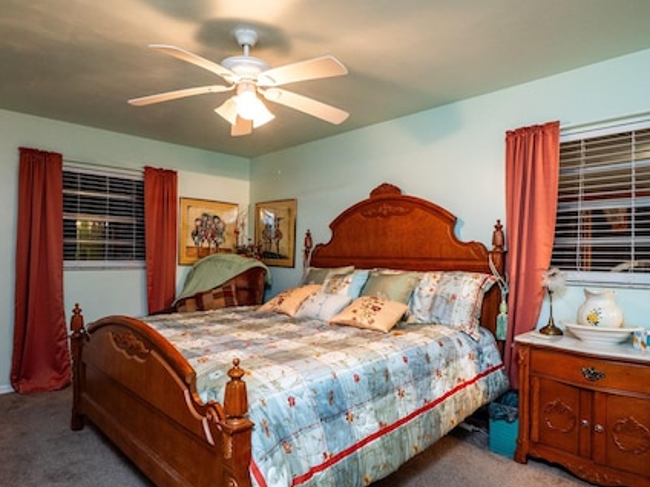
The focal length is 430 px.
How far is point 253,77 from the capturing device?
226 centimetres

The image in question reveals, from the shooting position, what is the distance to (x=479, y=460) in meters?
2.64

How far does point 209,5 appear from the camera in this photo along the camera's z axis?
7.08 ft

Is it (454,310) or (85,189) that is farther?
(85,189)

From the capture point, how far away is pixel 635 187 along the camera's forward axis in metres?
2.75

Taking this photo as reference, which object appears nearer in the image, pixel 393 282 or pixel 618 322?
pixel 618 322

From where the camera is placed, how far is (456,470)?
8.20ft

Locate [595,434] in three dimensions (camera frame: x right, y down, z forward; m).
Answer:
(1.49, 1.05, 2.31)

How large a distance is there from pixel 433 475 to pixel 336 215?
2617mm

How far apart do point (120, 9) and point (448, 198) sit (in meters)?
2.58

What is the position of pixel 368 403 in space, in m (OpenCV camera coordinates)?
(0.21, 0.77, 2.02)

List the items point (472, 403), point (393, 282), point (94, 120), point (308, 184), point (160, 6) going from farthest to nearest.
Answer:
point (308, 184) → point (94, 120) → point (393, 282) → point (472, 403) → point (160, 6)

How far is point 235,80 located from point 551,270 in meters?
2.29

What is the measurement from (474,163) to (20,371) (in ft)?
14.1

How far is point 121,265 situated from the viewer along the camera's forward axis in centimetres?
443

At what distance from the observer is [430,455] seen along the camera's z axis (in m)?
2.68

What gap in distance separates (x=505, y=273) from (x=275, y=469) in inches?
89.7

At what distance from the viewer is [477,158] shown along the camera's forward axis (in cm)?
339

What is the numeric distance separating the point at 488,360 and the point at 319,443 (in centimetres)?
163

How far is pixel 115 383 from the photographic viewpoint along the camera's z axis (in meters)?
2.40

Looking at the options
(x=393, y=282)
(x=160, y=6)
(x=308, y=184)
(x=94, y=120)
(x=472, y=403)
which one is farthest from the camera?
(x=308, y=184)

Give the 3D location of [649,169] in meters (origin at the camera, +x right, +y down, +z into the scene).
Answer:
(2.01, -0.45, 2.70)
